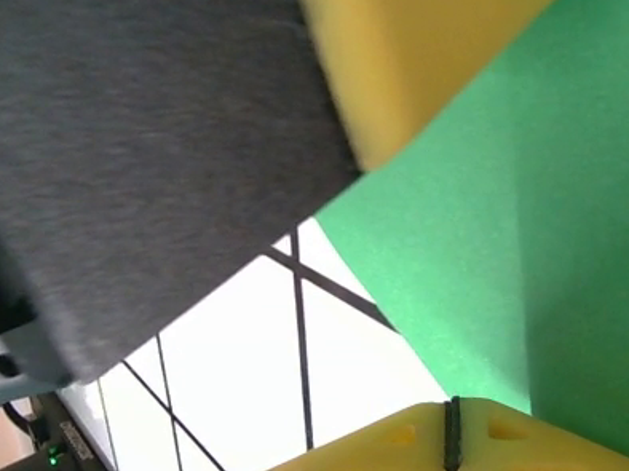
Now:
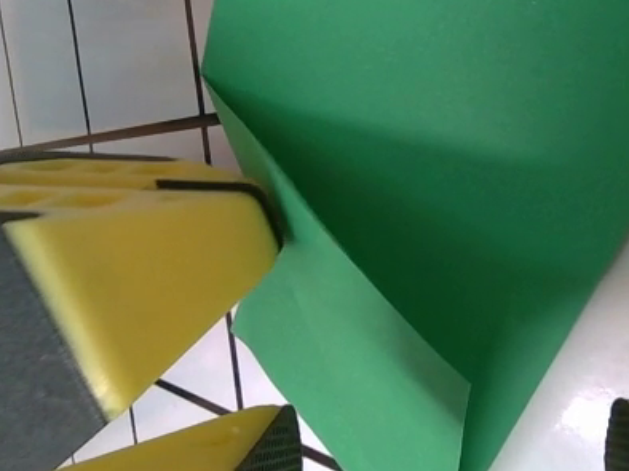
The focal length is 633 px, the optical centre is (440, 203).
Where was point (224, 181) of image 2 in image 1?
moved
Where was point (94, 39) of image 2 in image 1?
out of view
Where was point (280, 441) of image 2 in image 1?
on the gripper
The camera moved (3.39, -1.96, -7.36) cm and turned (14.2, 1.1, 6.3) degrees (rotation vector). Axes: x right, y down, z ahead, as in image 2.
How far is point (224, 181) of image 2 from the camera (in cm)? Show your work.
In image 1: it moved, so can't triangulate
Estimated depth: about 12.7 cm
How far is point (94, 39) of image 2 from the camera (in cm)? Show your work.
In image 1: out of view, so can't triangulate
Estimated depth: about 24.7 cm
